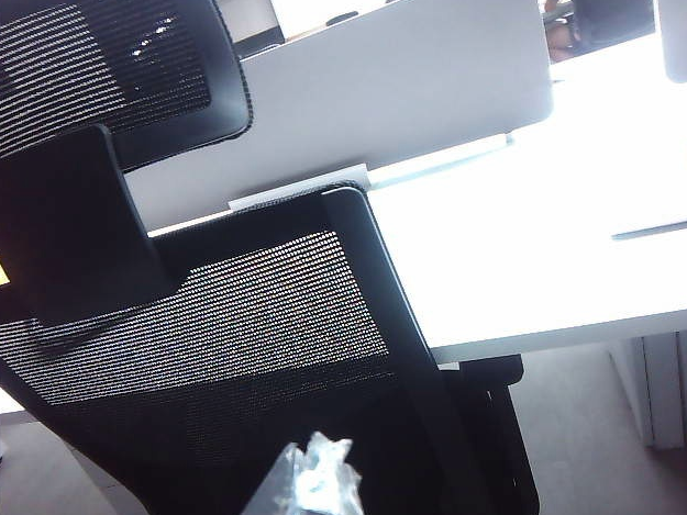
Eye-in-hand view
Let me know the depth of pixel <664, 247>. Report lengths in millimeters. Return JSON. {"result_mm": 551}
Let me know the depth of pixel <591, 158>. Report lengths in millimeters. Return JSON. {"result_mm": 844}
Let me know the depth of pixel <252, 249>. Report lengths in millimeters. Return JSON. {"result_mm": 404}
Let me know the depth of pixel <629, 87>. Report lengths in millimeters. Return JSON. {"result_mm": 1125}
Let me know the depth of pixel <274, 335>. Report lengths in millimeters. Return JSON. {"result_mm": 469}
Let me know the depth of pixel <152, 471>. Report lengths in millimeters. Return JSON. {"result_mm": 619}
